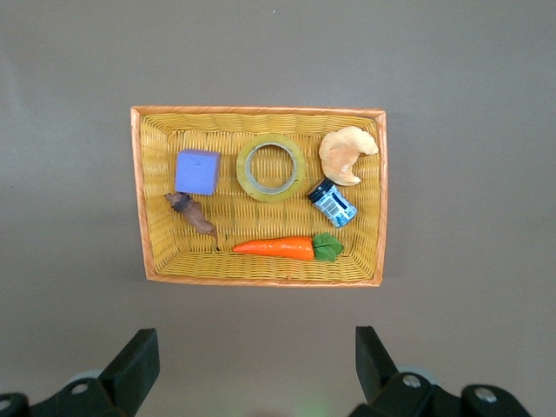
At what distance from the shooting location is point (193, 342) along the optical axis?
0.64 m

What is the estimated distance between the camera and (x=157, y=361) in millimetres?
148

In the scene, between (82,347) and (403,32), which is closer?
(403,32)

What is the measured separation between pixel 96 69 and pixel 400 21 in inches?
20.38

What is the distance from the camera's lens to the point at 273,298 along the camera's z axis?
62.2 cm

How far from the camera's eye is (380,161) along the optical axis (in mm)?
524

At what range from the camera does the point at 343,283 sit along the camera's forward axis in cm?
56.0

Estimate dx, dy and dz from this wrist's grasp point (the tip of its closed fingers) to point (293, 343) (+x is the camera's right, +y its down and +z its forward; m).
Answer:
(0.036, 0.193, 0.469)

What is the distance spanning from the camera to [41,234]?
2.017ft

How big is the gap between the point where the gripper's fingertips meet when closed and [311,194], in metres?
0.41

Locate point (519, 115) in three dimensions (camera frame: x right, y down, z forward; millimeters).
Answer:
(407, -160, 566)

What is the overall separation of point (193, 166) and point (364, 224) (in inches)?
11.73

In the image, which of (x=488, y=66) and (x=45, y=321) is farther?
(x=45, y=321)

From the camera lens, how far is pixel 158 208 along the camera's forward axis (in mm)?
565

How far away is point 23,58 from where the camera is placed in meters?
0.57

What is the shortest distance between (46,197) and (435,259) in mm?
715

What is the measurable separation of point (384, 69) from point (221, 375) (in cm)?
63.2

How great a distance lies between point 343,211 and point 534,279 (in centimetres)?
38.6

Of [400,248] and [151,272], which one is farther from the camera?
[400,248]

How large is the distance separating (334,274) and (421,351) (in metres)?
0.24

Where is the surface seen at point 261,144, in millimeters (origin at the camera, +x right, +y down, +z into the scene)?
(-29, -103, 534)

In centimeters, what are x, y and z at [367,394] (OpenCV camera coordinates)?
(3.3, 7.1, 12.8)

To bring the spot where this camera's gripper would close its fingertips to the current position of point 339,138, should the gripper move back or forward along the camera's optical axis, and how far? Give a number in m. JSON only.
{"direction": "forward", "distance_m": 0.360}

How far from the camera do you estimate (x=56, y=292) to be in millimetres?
630

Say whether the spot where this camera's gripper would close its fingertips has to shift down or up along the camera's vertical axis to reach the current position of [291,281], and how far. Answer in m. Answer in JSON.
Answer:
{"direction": "down", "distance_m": 0.060}
